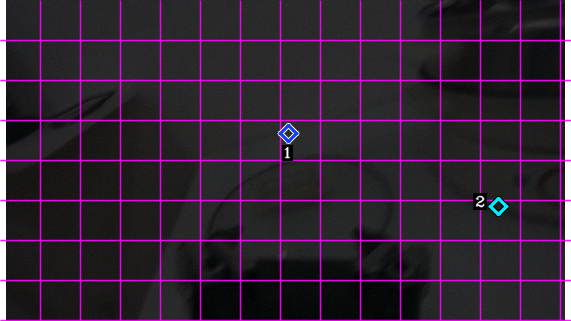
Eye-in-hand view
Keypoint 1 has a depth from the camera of 67.7 cm.
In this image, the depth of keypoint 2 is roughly 32.4 cm.
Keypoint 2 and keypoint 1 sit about 44.0 cm from each other.
